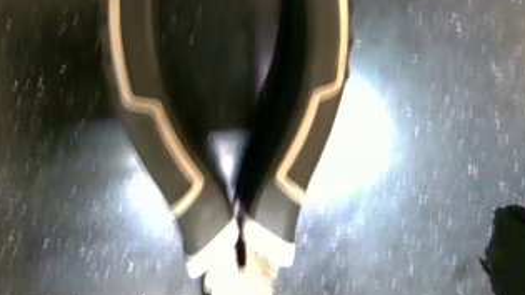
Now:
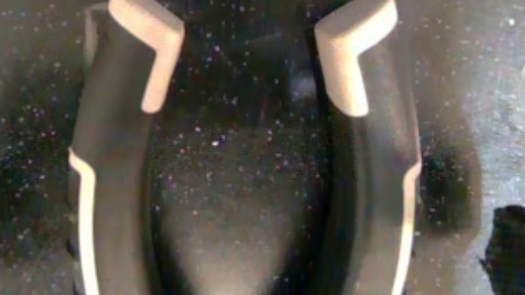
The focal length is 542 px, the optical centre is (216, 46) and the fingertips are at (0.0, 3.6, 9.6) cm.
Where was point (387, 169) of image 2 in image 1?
out of view
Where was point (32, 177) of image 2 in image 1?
[67, 23]
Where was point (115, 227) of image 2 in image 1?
[137, 33]
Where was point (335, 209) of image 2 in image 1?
[293, 23]
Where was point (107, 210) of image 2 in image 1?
[130, 19]
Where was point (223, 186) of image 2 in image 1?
[210, 17]
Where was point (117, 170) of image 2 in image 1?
out of view
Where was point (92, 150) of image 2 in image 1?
out of view
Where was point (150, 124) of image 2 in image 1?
out of view
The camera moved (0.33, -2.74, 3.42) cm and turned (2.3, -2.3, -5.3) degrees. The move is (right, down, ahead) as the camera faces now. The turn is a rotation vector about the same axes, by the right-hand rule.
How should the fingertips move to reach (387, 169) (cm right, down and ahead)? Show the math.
Same point in image 1: out of view, so can't triangulate
Estimated depth ≈ 8.3 cm
Right of the camera = (x - centre x) · depth / focal length = (387 - 216) · 8.3 / 542 = 2.6 cm
Down from the camera = (y - centre y) · depth / focal length = (169 - 46) · 8.3 / 542 = 1.9 cm
From the fingertips = (right, down, depth) - fingertips = (2.6, 1.9, 8.3) - (0.0, 3.6, 9.6) = (2.6, -1.7, -1.3) cm
Between the fingers? no
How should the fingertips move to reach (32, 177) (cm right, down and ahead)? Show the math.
Same point in image 1: (67, 23)
Lens distortion: small
Without the rotation = (67, 23) rotated by (-2.3, 2.3, 5.3) degrees = (92, 32)
Shift in y = 32 - 177 = -145 px
Pixels from centre = 32 - 46 = -14 px
Depth = (focal length · move down - pixels from centre · move ahead) / shift = (542 · (-2.74) - (-14) · 3.42) / (-145) = (-1485.08 - (-47.88)) / (-145) = -1437.2 / (-145) = 9.9 cm
Right of the camera = (x - centre x) · depth / focal length = (32 - 216) · 9.9 / 542 = -3.4 cm
Down from the camera = (y - centre y) · depth / focal length = (177 - 46) · 9.9 / 542 = 2.4 cm
From the fingertips = (right, down, depth) - fingertips = (-3.4, 2.4, 9.9) - (0.0, 3.6, 9.6) = (-3.4, -1.2, 0.3) cm
Between the fingers? maybe
